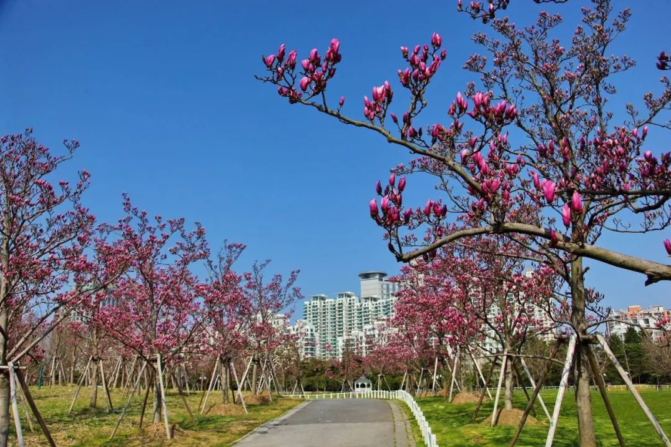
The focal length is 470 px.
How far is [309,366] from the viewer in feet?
203

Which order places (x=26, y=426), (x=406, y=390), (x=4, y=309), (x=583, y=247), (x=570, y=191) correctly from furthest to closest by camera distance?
(x=406, y=390) > (x=26, y=426) > (x=4, y=309) > (x=570, y=191) > (x=583, y=247)

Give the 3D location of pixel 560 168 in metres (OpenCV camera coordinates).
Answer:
(4.13, -1.01, 8.65)

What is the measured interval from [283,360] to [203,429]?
32.7 metres

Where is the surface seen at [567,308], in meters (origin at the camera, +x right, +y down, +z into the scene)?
(5.07, 1.85, 10.29)

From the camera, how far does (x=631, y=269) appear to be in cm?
431

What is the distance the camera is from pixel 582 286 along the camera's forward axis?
30.1 ft

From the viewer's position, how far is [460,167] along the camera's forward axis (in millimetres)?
5364

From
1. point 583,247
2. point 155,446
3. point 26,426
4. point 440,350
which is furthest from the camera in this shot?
point 440,350

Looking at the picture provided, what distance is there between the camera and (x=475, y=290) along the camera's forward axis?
17.0 meters

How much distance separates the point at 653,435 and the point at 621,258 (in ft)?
36.5

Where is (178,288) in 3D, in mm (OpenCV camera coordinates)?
(-5681, 2343, 17074)

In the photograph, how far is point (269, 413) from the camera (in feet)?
69.7

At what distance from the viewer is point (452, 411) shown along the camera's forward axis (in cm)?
1867

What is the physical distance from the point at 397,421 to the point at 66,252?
12.5 m

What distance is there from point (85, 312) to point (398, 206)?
1234 cm

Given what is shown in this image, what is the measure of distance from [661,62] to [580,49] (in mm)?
5104

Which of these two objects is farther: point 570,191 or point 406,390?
point 406,390

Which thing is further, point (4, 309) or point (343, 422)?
point (343, 422)

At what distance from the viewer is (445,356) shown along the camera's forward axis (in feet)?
86.1

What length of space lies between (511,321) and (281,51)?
494 inches

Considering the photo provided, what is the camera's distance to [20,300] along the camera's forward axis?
34.3ft

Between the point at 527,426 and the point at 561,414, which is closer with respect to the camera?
the point at 527,426
